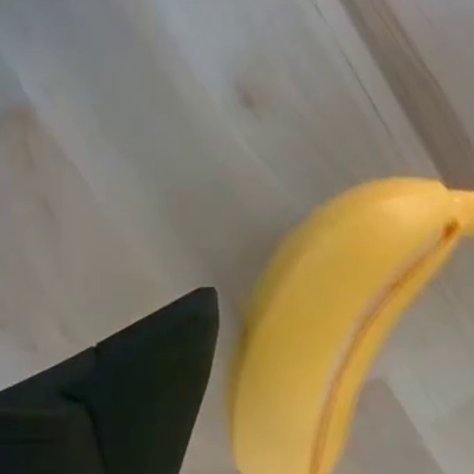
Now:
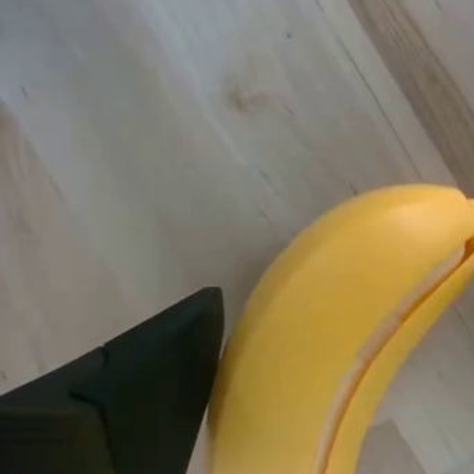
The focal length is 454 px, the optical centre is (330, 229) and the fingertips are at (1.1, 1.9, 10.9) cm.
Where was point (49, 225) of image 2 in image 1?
[72, 212]
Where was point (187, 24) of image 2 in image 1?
[201, 30]
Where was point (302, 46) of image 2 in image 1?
[306, 50]
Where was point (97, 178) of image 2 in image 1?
[117, 168]
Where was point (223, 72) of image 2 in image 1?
[234, 74]
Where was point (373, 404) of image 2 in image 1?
[363, 373]
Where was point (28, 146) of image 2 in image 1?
[52, 139]
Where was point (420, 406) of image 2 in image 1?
[406, 365]
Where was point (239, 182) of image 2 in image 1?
[247, 171]
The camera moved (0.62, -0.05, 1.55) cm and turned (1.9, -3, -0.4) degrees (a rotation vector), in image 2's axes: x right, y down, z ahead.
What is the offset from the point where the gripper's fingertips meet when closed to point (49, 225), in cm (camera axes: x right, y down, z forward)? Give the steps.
Match in image 1: (72, 212)
Lens distortion: small
Corrected for the turn = (72, 212) rotated by (-1.9, 3, 0.4) degrees = (103, 226)
Disparity in x = 103 − 49 = 54 px
Pixels from centre = 103 − 330 = -227 px
Depth = (focal length × move right − pixels from centre × move ahead) / disparity = (454 × 0.62 − (-227) × 1.55) / 54 = (281.48 − (-351.85)) / 54 = 633.33 / 54 = 11.7 cm
Right of the camera = (x − centre x) × depth / focal length = (49 − 330) × 11.7 / 454 = -7.2 cm
Down from the camera = (y − centre y) × depth / focal length = (225 − 229) × 11.7 / 454 = -0.1 cm
Offset = (right, down, depth) − fingertips = (-7.2, -0.1, 11.7) − (1.1, 1.9, 10.9) = (-8.3, -2.0, 0.8) cm
Between the fingers? no
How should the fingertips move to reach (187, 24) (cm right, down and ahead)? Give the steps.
Match in image 1: (201, 30)
Lens distortion: small
Corrected for the turn = (201, 30) rotated by (-1.9, 3, 0.4) degrees = (229, 49)
Disparity in x = 229 − 187 = 42 px
Pixels from centre = 229 − 330 = -101 px
Depth = (focal length × move right − pixels from centre × move ahead) / disparity = (454 × 0.62 − (-101) × 1.55) / 42 = (281.48 − (-156.55)) / 42 = 438.03 / 42 = 10.4 cm
Right of the camera = (x − centre x) × depth / focal length = (187 − 330) × 10.4 / 454 = -3.3 cm
Down from the camera = (y − centre y) × depth / focal length = (24 − 229) × 10.4 / 454 = -4.7 cm
Offset = (right, down, depth) − fingertips = (-3.3, -4.7, 10.4) − (1.1, 1.9, 10.9) = (-4.4, -6.6, -0.5) cm
Between the fingers? no
